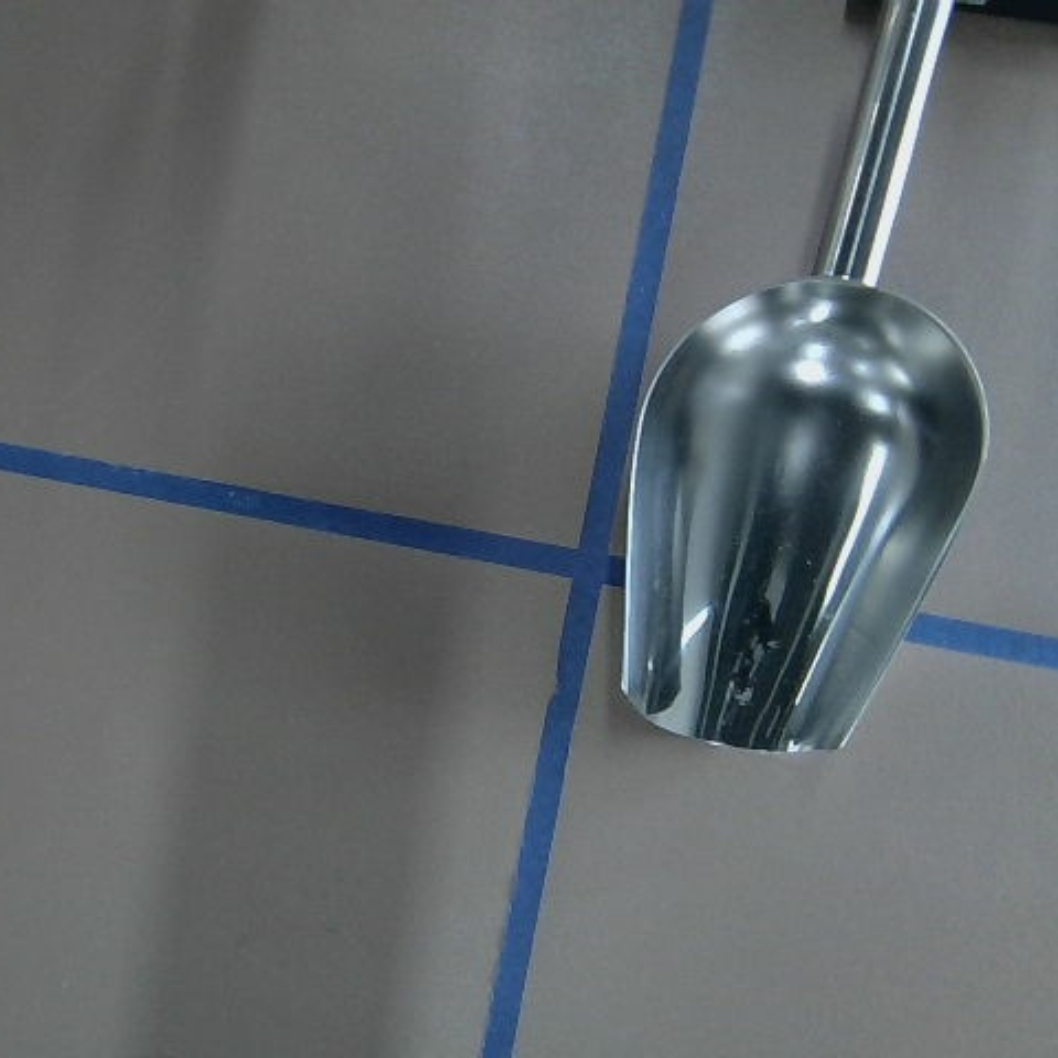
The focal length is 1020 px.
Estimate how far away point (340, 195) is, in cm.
35.6
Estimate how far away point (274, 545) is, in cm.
35.6
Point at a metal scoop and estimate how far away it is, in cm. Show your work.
Location: (810, 435)
Opposite edges: (704, 323), (987, 436)
Size in pixels = √((987 - 704)² + (436 - 323)²) = 305 px
Physical size ≈ 8.5 cm
Distance = focal length · physical size / size in pixels = 1020 · 8.5 / 305 = 28.4 cm
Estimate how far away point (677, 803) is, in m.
0.34
